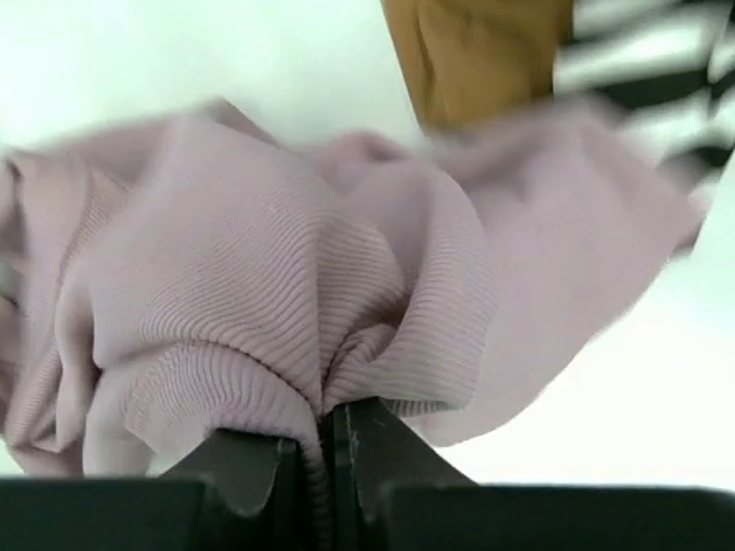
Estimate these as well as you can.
- the spot at pixel (423,116) depth: 31.8 cm
- the spot at pixel (303,304) or the spot at pixel (412,38) in front: The spot at pixel (303,304)
- the spot at pixel (550,238) depth estimate: 20.1 cm
- more distant of the spot at pixel (535,109) / the spot at pixel (455,334): The spot at pixel (535,109)
- the spot at pixel (694,429) / the spot at pixel (412,38) distance: 23.1 cm
